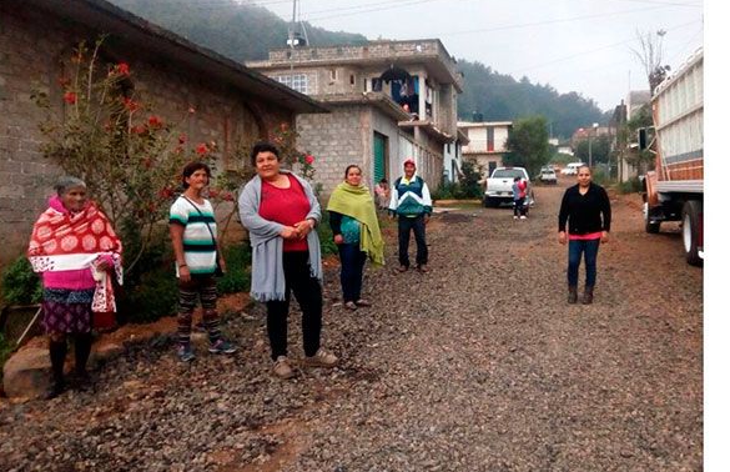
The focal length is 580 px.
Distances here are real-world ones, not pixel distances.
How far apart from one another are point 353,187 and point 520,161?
1776 inches

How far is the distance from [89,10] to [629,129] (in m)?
28.9

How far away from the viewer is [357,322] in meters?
5.98

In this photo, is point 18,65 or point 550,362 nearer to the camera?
point 550,362

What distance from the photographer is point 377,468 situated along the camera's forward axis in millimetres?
3069

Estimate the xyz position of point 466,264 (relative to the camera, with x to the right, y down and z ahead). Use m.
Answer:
(1.66, 0.46, 9.46)

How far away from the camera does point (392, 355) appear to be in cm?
492

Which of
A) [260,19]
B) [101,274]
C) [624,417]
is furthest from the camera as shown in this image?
[260,19]

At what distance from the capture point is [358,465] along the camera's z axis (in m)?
3.12

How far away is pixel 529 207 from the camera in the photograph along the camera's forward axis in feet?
72.8

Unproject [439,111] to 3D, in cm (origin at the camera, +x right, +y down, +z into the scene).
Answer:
(397, -659, 3058)

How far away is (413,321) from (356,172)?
5.69ft

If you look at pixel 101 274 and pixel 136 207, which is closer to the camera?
pixel 101 274

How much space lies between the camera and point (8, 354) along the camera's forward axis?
16.1ft

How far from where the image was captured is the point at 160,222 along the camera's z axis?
7.15m

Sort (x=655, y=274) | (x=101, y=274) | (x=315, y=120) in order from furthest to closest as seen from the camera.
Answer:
1. (x=315, y=120)
2. (x=655, y=274)
3. (x=101, y=274)

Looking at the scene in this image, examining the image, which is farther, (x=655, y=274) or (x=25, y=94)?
(x=655, y=274)

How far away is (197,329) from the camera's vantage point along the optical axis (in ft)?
18.0

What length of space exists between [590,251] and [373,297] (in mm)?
2570

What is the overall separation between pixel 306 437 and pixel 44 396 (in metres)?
2.13

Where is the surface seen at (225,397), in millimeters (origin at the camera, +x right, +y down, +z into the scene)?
(-991, 1146, 4087)

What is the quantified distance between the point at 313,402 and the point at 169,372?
139 centimetres

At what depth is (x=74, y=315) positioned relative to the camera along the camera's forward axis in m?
4.14
